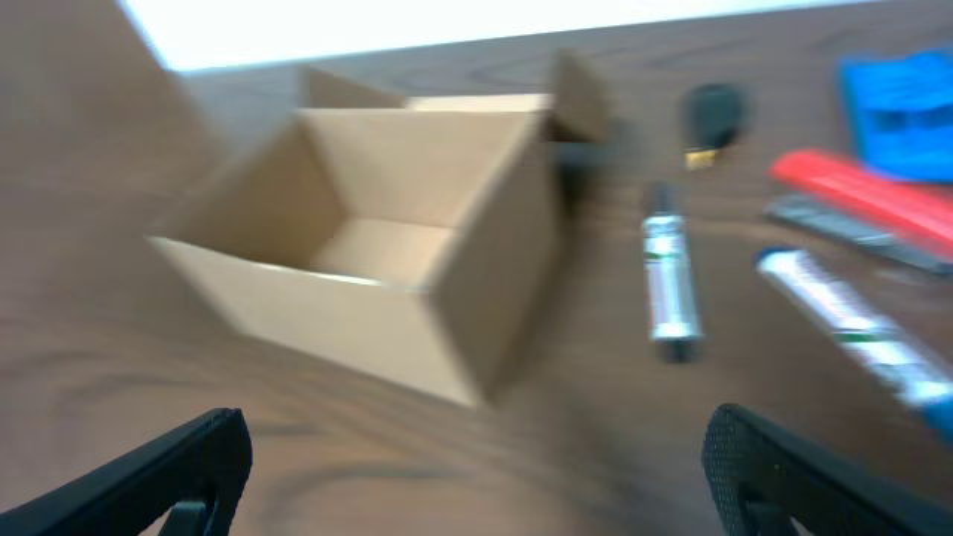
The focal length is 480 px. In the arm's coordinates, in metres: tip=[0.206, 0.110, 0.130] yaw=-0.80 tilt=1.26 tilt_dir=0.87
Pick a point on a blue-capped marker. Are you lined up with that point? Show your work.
Blue-capped marker: pixel (874, 341)
Spot straight below the gripper: below the image
Offset right in the image ≈ 0.147 m
Offset up in the image ≈ 0.088 m
Image right, in the arm's axes = (cos(yaw), sin(yaw)) = (cos(-0.80), sin(-0.80)) = (0.697, -0.717)
Image up, in the arm's axes = (-sin(yaw), cos(yaw)) = (0.717, 0.697)
Move = offset right × image right + offset up × image up = 0.147 × (0.697, -0.717) + 0.088 × (0.717, 0.697) = (0.166, -0.044) m
Target = tip + move = (0.206, 0.110) + (0.166, -0.044) = (0.372, 0.066) m
Length of the move = √(0.166² + (-0.044)²) = 0.172 m
Lined up (within 0.02 m)? 0.172 ≥ 0.02, so no
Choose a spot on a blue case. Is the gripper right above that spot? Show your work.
Blue case: pixel (898, 90)
Spot straight below the gripper: below the image
Offset right in the image ≈ 0.249 m
Offset up in the image ≈ 0.260 m
Image right, in the arm's axes = (cos(yaw), sin(yaw)) = (cos(-0.80), sin(-0.80)) = (0.697, -0.717)
Image up, in the arm's axes = (-sin(yaw), cos(yaw)) = (0.717, 0.697)
Move = offset right × image right + offset up × image up = 0.249 × (0.697, -0.717) + 0.260 × (0.717, 0.697) = (0.360, 0.003) m
Target = tip + move = (0.206, 0.110) + (0.360, 0.003) = (0.566, 0.113) m
Length of the move = √(0.360² + 0.003²) = 0.360 m
Lined up (within 0.02 m)? 0.360 ≥ 0.02, so no
